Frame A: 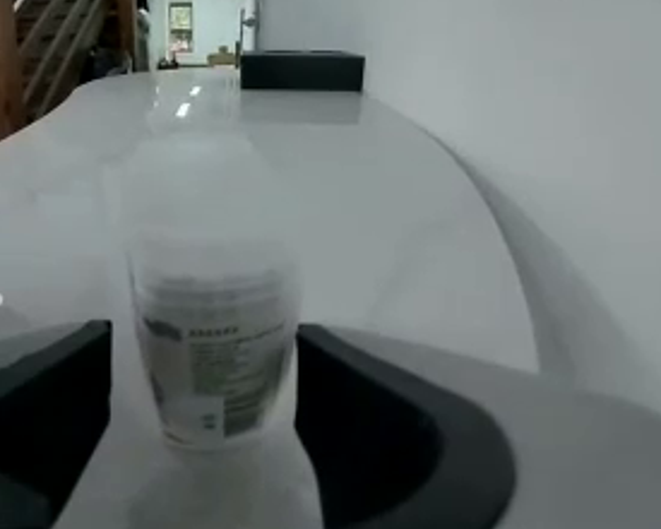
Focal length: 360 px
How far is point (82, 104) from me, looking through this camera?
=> Approximately 458mm.
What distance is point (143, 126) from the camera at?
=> It's roughly 383mm from the lens.
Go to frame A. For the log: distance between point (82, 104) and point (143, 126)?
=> Close to 206mm.
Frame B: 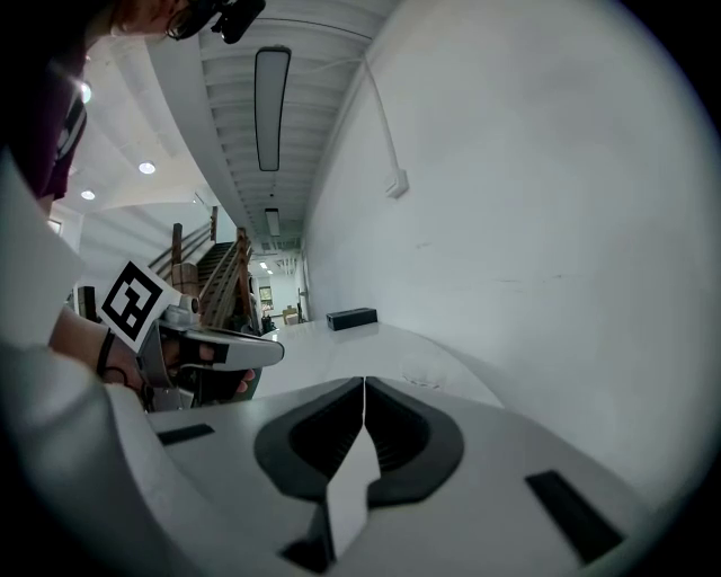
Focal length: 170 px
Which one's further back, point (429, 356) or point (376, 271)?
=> Point (376, 271), I'd say.
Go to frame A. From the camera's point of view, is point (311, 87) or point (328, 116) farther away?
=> I'd go with point (311, 87).
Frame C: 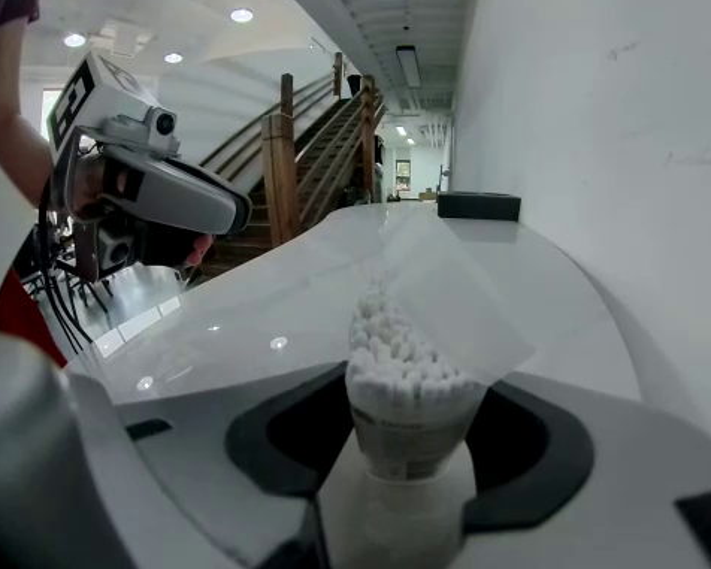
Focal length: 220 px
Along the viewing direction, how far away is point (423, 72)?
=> 2306mm from the camera.
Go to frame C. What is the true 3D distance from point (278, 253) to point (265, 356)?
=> Approximately 260mm.
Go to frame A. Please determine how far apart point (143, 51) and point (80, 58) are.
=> They're about 1040mm apart.
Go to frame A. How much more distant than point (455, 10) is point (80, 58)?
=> Roughly 1353mm farther from the camera.
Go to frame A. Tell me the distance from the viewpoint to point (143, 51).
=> The camera is 2567mm from point (143, 51).
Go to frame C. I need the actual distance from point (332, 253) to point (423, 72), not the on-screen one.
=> Around 3675mm.
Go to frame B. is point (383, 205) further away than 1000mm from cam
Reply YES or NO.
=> NO
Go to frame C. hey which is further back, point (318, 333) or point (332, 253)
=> It would be point (332, 253).
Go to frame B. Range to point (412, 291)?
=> Depth: 614mm.
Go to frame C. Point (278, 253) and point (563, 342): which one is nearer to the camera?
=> Point (563, 342) is nearer.
